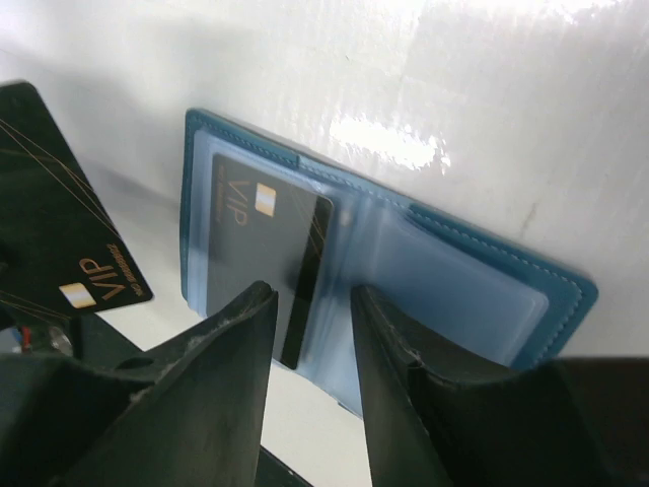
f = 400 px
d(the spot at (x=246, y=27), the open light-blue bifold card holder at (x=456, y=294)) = 11.7 centimeters
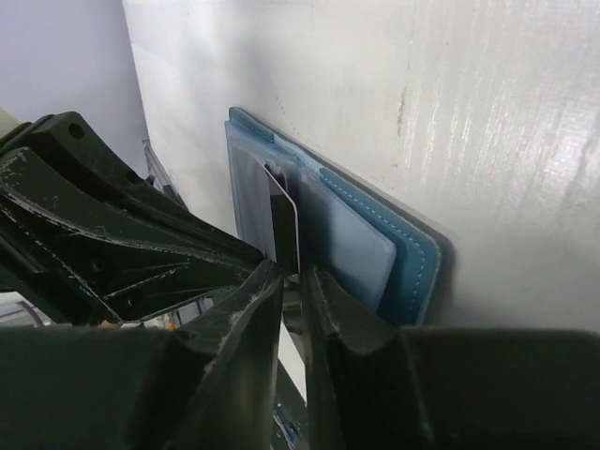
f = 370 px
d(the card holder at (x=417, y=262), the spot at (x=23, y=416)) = 9.4 centimeters
